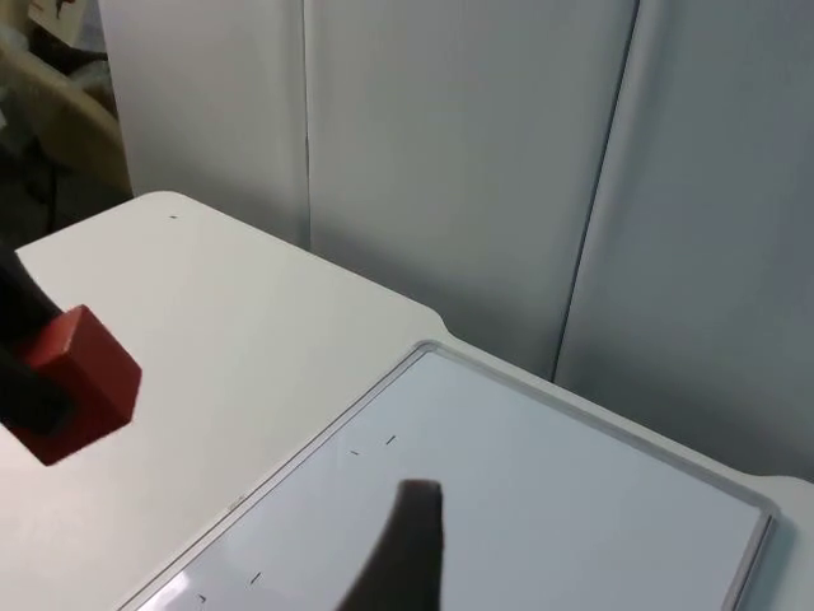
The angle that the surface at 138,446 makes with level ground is 0°.
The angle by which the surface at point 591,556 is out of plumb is 89°.
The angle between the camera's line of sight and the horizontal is 35°.
